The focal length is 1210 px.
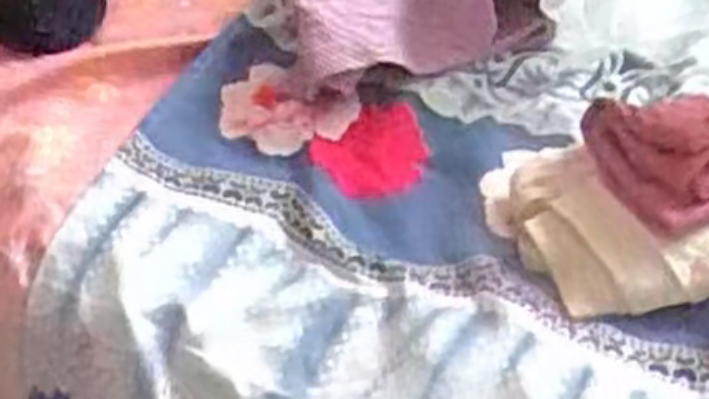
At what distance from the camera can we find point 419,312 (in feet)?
2.060

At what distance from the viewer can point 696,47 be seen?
2.406 feet

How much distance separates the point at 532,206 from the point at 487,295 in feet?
0.191

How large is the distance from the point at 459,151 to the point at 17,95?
0.852 feet

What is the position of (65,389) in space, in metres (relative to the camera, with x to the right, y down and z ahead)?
(-0.155, 0.102, 0.654)

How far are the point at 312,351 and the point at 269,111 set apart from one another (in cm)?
17.0

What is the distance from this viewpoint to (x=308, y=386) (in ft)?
2.000

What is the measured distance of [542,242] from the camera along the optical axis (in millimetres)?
639

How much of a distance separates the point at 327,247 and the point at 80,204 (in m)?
0.137

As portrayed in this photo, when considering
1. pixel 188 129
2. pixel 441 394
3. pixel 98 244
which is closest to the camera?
pixel 441 394

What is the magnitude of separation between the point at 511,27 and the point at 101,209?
0.268 meters

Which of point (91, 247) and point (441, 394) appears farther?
point (91, 247)

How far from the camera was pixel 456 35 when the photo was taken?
0.734 m

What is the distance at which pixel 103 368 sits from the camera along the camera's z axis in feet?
2.082

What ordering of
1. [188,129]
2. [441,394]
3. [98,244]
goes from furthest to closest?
1. [188,129]
2. [98,244]
3. [441,394]

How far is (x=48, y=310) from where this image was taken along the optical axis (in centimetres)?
65.1

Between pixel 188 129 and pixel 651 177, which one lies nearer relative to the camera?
pixel 651 177

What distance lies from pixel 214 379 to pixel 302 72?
0.206m

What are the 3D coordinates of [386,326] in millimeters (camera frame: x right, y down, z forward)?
(17, 65, 623)

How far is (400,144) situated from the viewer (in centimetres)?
69.8

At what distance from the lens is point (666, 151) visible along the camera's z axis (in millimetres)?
611

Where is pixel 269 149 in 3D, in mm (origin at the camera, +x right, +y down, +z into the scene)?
(-50, -29, 712)

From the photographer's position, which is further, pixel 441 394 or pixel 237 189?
pixel 237 189
